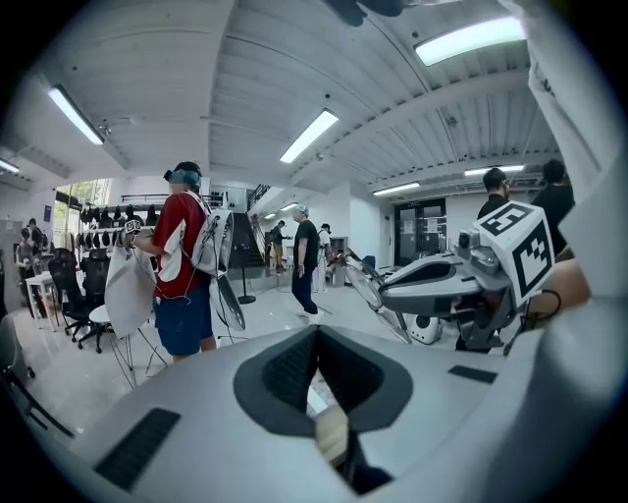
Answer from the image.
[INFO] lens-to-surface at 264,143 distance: 7.1 ft
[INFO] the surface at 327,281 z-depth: 13.2 ft
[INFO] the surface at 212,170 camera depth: 8.5 ft
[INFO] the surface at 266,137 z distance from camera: 6.6 ft
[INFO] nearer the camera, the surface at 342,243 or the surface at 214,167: the surface at 214,167
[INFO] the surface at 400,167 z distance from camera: 9.1 ft
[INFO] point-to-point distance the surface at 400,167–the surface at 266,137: 9.3 ft
